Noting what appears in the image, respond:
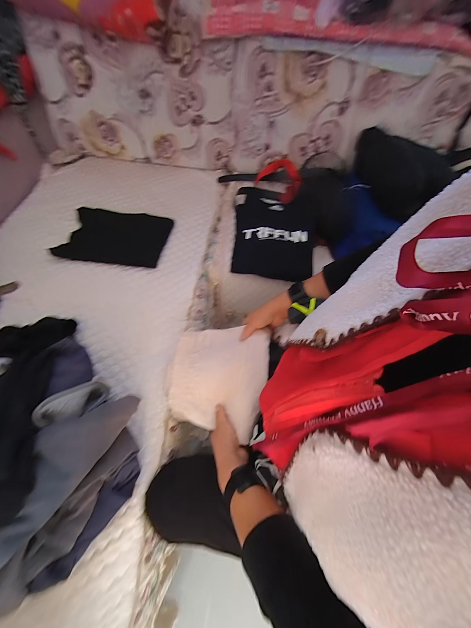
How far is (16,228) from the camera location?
77.4 cm

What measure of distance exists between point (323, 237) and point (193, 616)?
1962mm

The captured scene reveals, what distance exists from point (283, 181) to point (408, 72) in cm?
49.9

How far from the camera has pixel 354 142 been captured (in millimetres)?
843

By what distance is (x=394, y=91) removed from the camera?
792mm

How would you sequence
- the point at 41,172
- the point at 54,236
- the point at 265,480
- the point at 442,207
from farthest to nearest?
the point at 41,172, the point at 54,236, the point at 265,480, the point at 442,207

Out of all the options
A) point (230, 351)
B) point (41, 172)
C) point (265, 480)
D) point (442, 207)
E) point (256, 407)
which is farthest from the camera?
point (41, 172)

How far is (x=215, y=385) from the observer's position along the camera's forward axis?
459mm

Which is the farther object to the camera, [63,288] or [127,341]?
[63,288]

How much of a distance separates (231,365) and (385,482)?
13.40 inches

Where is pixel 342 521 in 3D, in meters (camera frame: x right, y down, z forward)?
(0.077, 0.149, 0.164)

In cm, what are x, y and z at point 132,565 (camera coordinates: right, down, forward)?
(-18.1, 44.2, 40.1)

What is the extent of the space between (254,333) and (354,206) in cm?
63.6

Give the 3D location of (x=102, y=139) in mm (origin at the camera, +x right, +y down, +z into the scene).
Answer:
(-557, -733, 957)

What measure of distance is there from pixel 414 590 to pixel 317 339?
186 millimetres

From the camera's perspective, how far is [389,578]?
12.7cm

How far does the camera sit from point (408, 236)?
0.223 meters

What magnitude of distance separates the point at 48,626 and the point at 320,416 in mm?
570

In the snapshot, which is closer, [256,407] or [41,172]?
[256,407]

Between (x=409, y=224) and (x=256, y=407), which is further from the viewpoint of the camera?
(x=256, y=407)

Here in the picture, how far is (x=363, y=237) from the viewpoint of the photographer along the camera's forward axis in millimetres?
782

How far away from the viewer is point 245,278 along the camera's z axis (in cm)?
72.0

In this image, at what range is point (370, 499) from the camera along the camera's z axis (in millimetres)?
152
